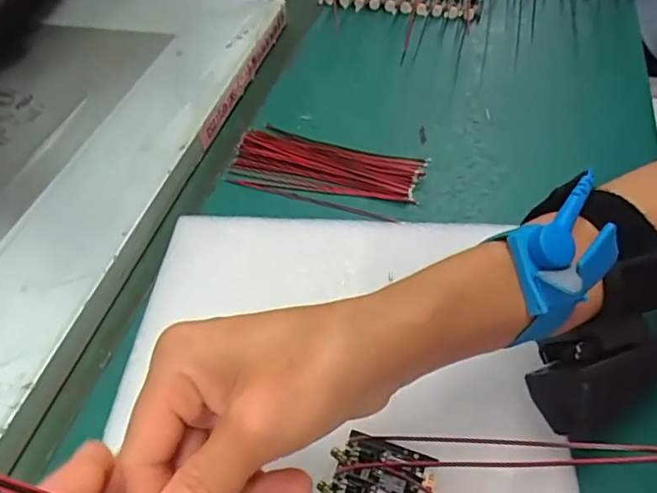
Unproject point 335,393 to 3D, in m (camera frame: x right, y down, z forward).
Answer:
(0.002, 0.044, 0.170)

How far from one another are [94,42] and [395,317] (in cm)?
47.4

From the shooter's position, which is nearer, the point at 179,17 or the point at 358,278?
the point at 358,278

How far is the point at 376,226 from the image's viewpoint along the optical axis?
1.173 ft

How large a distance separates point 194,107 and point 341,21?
0.21 metres

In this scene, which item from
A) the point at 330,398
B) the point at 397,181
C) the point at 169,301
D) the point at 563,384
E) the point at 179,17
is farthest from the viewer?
the point at 179,17

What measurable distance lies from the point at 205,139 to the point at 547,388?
0.976 feet

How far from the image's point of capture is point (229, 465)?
164mm

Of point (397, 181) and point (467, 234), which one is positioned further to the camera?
point (397, 181)

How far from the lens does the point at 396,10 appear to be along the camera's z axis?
0.56m

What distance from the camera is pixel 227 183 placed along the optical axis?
405 millimetres

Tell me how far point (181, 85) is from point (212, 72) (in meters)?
0.03

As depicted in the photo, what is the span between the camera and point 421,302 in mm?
189

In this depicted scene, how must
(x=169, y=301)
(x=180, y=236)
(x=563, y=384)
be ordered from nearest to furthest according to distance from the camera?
1. (x=563, y=384)
2. (x=169, y=301)
3. (x=180, y=236)

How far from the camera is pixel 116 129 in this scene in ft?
1.38

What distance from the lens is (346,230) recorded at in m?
0.35

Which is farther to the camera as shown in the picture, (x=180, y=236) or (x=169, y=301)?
(x=180, y=236)

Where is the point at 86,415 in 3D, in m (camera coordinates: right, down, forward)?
(-0.124, 0.087, 0.291)

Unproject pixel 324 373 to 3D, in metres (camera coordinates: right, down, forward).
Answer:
(-0.001, 0.038, 0.169)

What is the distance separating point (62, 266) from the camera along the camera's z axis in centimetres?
32.9

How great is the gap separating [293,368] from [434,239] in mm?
202

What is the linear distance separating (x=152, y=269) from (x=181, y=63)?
0.716ft

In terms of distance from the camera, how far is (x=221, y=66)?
47.5 centimetres
